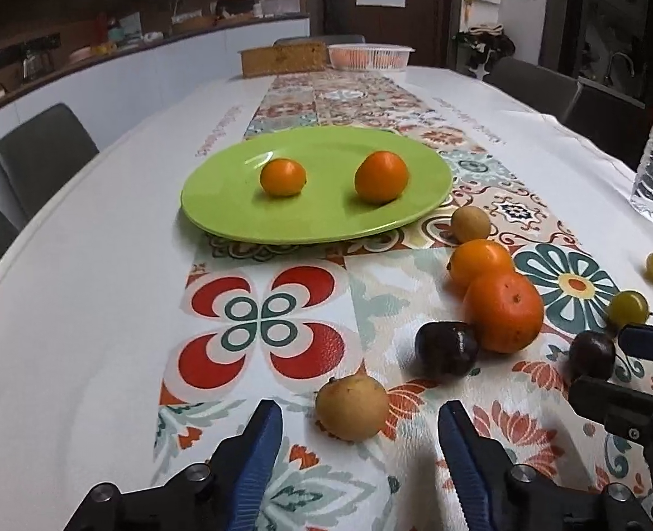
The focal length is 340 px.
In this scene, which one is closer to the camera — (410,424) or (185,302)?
(410,424)

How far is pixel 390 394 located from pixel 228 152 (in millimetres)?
278

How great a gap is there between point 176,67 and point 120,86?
504mm

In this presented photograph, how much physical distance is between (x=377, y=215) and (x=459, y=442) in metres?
0.16

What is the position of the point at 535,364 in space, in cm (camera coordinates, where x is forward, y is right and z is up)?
(14.2, 10.3, -4.6)

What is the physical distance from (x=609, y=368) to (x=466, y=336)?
7.8 cm

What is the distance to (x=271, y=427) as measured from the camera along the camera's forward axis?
0.336 feet

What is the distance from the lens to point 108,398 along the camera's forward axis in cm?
14.2

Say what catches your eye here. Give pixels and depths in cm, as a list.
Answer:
- woven box (283,58): 89.9 cm
- green plate (230,203): 25.6 cm
- pink basket (371,56): 88.2 cm

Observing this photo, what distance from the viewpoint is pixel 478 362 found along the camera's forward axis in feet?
0.48

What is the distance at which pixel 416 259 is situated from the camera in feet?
0.68

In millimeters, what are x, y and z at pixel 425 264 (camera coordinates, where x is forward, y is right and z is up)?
(203, 60, 2)

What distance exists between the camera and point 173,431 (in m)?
0.13

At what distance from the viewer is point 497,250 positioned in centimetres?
17.0

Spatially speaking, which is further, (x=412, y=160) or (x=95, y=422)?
(x=412, y=160)

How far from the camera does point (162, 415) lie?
0.14 metres

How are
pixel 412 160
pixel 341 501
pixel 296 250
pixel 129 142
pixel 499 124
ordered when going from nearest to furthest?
pixel 341 501, pixel 296 250, pixel 412 160, pixel 499 124, pixel 129 142

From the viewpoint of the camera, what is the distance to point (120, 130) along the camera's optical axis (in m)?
1.27
